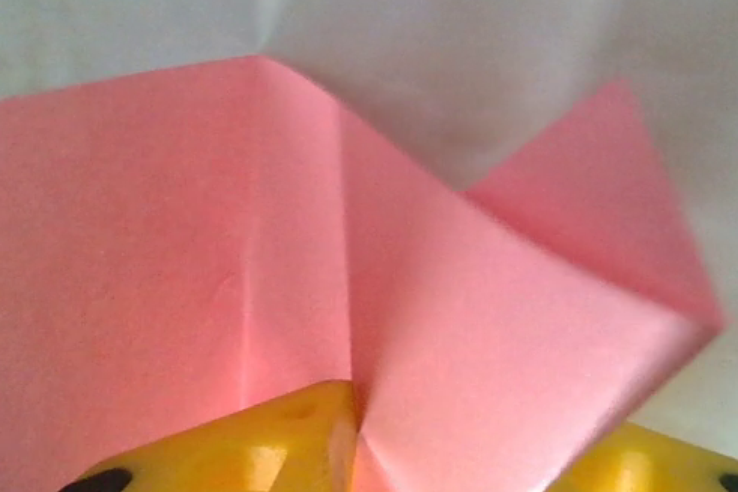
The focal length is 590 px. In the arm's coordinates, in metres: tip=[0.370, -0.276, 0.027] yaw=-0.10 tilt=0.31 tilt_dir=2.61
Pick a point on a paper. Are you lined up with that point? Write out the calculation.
Paper: at (185, 244)
Spot straight below the gripper: (423, 412)
Offset right in the image ~ -0.048 m
Offset up in the image ~ 0.019 m
Image right, in the arm's axes = (cos(yaw), sin(yaw)) = (cos(-0.10), sin(-0.10)) = (0.995, -0.100)
Image up, in the arm's axes = (-sin(yaw), cos(yaw)) = (0.100, 0.995)
Move = offset right * image right + offset up * image up = -0.048 * (0.995, -0.100) + 0.019 * (0.100, 0.995) = (-0.046, 0.024) m
Goal = tip + move = (0.370, -0.276) + (-0.046, 0.024) = (0.324, -0.252) m
Length of the move = sqrt((-0.046)**2 + 0.024**2) = 0.052 m
Lined up (within 0.02 m)? 0.052 >= 0.02, so no
